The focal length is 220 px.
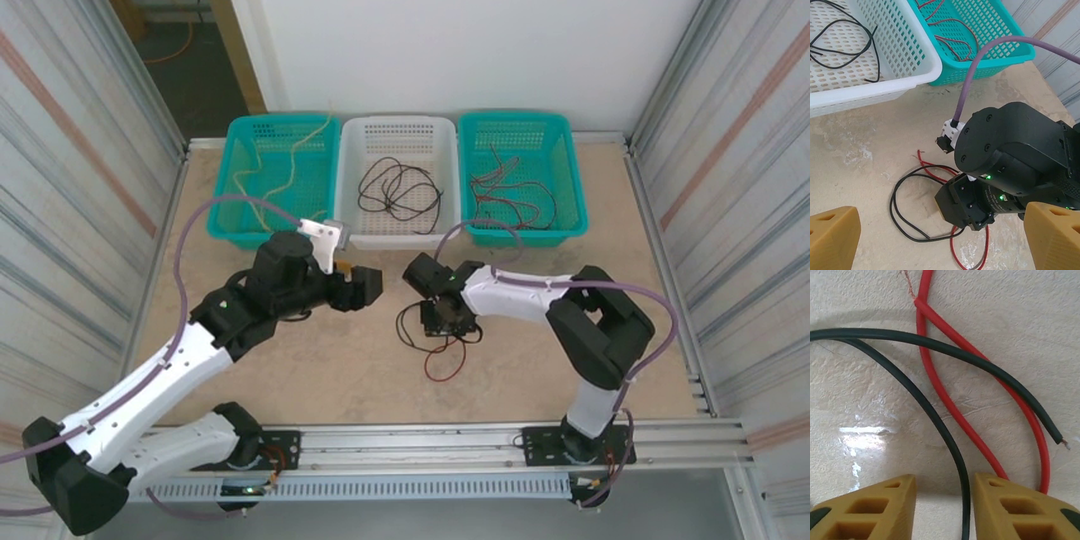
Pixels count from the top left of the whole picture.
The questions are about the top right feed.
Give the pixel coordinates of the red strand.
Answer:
(927, 169)

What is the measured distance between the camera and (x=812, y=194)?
0.272m

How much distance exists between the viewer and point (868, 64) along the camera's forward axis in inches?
15.37

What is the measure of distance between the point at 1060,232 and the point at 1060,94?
74.1cm

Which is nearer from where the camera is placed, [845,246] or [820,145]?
[845,246]

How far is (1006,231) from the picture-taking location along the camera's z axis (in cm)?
37.6

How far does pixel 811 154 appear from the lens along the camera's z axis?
291 millimetres

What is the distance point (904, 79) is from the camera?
0.283 m

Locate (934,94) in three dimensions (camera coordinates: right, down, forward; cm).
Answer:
(-2.2, -8.0, 43.8)

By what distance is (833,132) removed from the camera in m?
0.318

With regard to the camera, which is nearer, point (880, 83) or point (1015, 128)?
point (1015, 128)

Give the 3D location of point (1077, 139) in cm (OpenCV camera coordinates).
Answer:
(10.9, 0.3, 18.1)

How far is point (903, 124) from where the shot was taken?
14.84 inches

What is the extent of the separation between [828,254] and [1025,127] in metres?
0.131

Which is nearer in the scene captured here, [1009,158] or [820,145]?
[1009,158]

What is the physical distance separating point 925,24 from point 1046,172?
0.298 meters

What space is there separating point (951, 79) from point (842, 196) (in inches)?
10.87

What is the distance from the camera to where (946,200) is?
0.279m
